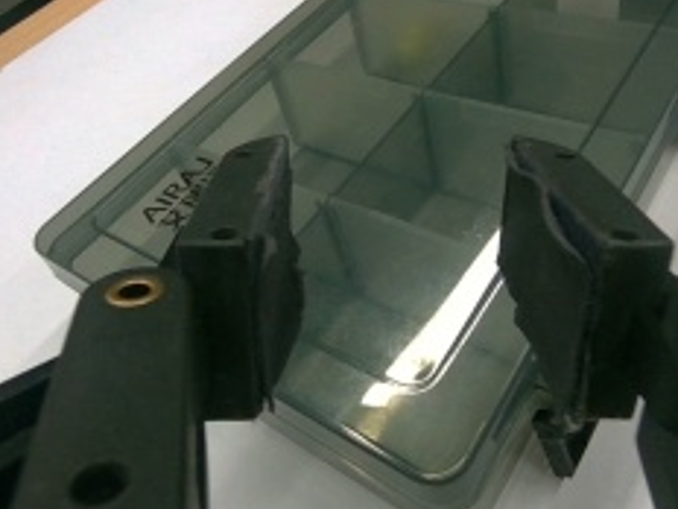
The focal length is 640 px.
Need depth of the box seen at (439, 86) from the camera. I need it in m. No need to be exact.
0.19 m.
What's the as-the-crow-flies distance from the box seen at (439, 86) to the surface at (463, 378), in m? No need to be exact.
0.10 m.
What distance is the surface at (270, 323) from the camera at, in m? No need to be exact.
0.09 m.
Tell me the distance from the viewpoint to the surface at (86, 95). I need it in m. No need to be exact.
0.32 m.
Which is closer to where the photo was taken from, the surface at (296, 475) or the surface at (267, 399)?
The surface at (267, 399).
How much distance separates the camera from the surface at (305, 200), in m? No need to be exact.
0.17 m.
